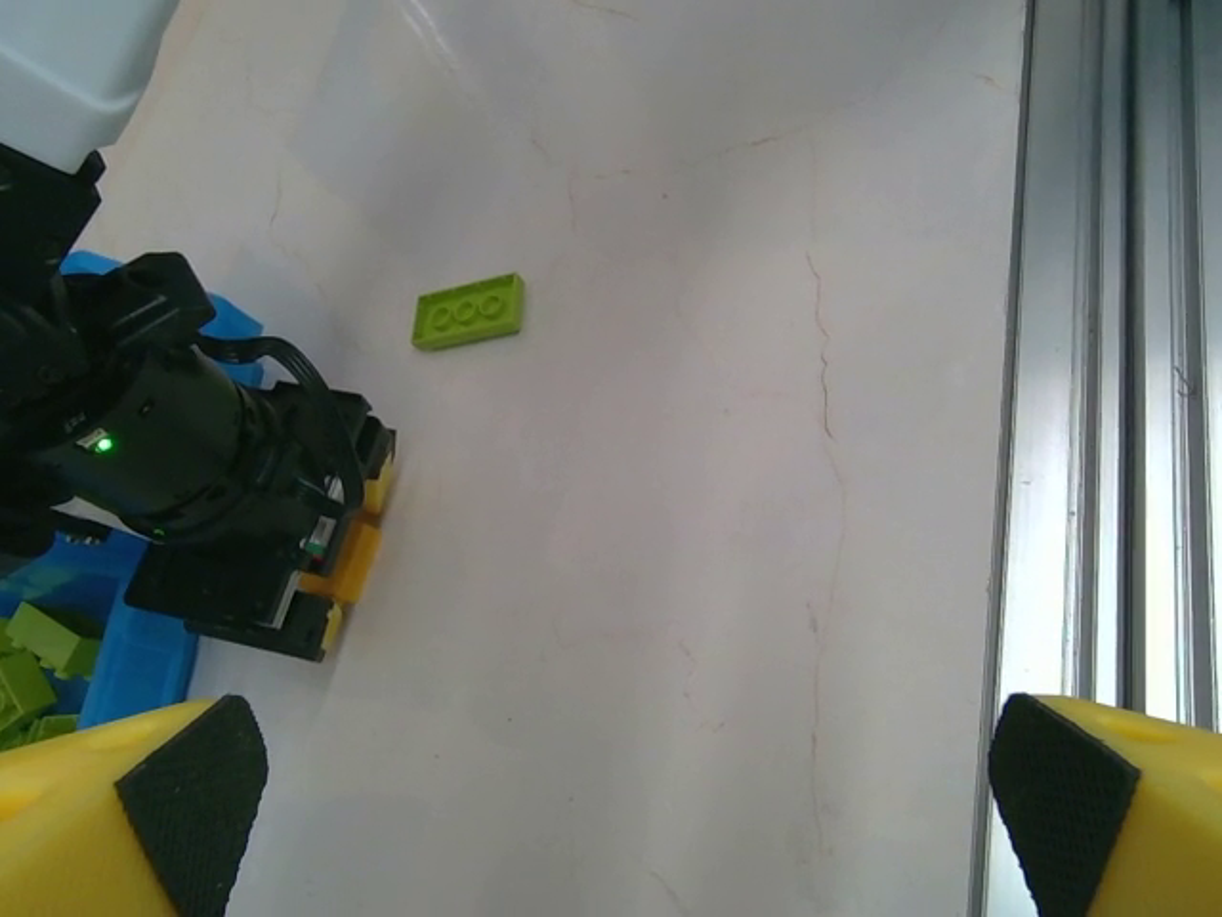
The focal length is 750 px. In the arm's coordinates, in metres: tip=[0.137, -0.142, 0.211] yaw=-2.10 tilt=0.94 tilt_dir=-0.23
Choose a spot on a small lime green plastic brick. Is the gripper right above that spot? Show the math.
Small lime green plastic brick: pixel (482, 310)
Going straight down, the gripper lands at: (844, 779)
Offset right in the image: about -0.154 m
Offset up in the image: about 0.233 m
Image right, in the arm's axes = (cos(yaw), sin(yaw)) = (cos(-2.10), sin(-2.10)) = (-0.505, -0.863)
Image up, in the arm's axes = (-sin(yaw), cos(yaw)) = (0.863, -0.505)
Move = offset right * image right + offset up * image up = -0.154 * (-0.505, -0.863) + 0.233 * (0.863, -0.505) = (0.279, 0.015) m
Goal = tip + move = (0.137, -0.142) + (0.279, 0.015) = (0.416, -0.127) m
Distance to move = sqrt(0.279^2 + 0.015^2) = 0.279 m
Lined up (within 0.02 m)? 0.279 >= 0.02, so no
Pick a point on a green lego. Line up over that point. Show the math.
Green lego: pixel (65, 644)
Going straight down, the gripper lands at: (844, 779)
Offset right in the image: about -0.387 m
Offset up in the image: about 0.073 m
Image right, in the arm's axes = (cos(yaw), sin(yaw)) = (cos(-2.10), sin(-2.10)) = (-0.505, -0.863)
Image up, in the arm's axes = (-sin(yaw), cos(yaw)) = (0.863, -0.505)
Move = offset right * image right + offset up * image up = -0.387 * (-0.505, -0.863) + 0.073 * (0.863, -0.505) = (0.258, 0.297) m
Goal = tip + move = (0.137, -0.142) + (0.258, 0.297) = (0.395, 0.155) m
Distance to move = sqrt(0.258^2 + 0.297^2) = 0.393 m
Lined up before the move (within 0.02 m)? 0.393 >= 0.02, so no
